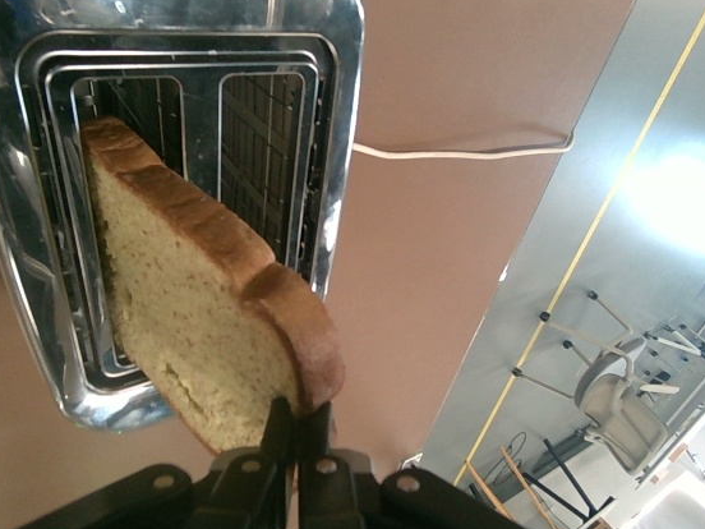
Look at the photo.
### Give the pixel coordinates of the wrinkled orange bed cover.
I can't spot any wrinkled orange bed cover.

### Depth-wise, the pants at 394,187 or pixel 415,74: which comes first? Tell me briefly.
The camera can't see the pants from here.

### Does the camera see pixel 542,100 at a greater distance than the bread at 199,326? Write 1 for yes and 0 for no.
1

